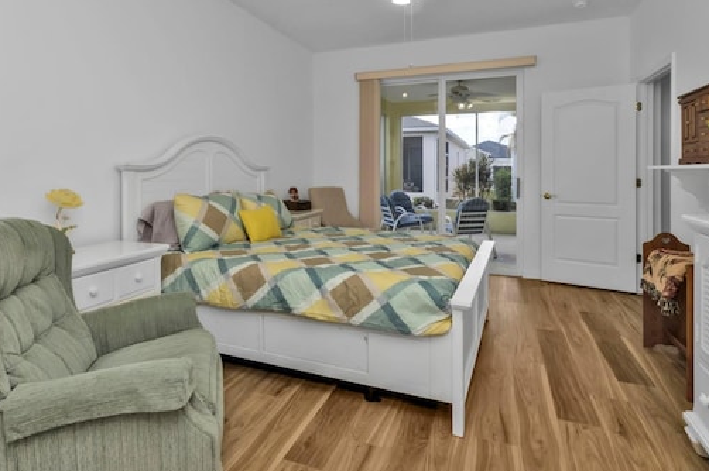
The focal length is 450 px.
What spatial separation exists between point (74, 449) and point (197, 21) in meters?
3.25

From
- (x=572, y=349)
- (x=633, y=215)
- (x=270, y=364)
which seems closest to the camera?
(x=270, y=364)

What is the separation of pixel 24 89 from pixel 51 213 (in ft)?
2.15

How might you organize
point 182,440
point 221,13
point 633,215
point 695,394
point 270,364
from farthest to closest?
1. point 633,215
2. point 221,13
3. point 270,364
4. point 695,394
5. point 182,440

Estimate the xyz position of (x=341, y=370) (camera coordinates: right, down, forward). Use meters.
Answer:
(-0.07, 0.68, 2.32)

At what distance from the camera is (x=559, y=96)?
4537 mm

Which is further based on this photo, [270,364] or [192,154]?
[192,154]

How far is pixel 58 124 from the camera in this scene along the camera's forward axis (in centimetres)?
238

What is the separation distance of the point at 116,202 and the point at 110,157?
0.29 meters

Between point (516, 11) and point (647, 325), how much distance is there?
2.91 metres

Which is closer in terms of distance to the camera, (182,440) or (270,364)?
(182,440)

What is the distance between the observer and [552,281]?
4.76 m

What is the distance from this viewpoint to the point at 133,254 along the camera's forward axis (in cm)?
226

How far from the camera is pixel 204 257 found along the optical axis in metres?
2.61

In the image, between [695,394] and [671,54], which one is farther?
[671,54]

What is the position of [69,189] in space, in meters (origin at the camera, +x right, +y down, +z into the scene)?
(-1.60, -0.26, 2.44)

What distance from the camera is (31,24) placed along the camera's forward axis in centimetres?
221

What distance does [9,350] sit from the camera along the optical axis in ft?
3.85

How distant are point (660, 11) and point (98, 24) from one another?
410 cm

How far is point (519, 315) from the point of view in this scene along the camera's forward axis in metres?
3.71

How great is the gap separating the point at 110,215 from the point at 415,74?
143 inches

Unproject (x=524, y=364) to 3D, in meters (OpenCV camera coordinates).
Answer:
(0.98, 0.75, 2.76)

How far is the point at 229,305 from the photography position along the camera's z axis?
2.43 m
